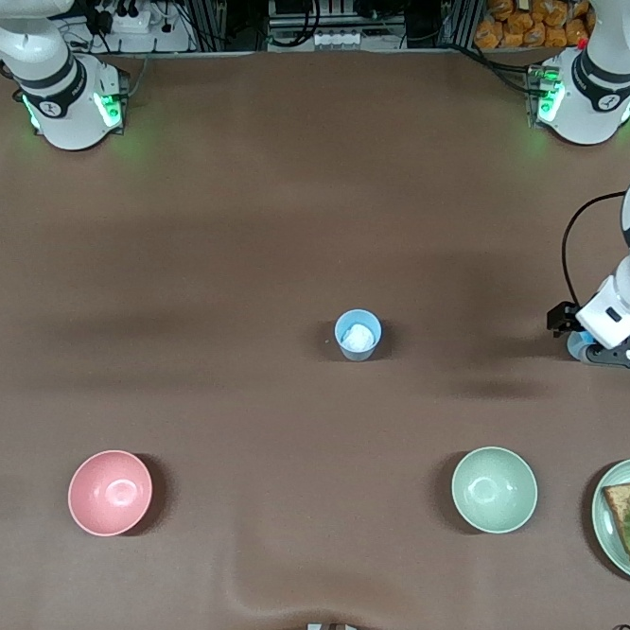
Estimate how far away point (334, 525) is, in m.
1.015
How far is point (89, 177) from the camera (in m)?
1.255
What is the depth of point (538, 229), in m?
1.193
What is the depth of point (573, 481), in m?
1.027
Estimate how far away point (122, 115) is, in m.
1.301
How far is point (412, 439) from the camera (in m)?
1.058
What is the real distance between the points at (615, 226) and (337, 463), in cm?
70.6
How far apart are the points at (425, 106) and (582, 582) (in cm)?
95.1
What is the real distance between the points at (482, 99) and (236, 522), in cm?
98.5
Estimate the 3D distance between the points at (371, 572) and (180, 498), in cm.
33.8
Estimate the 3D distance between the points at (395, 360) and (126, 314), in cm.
50.8
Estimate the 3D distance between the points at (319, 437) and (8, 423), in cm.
54.9
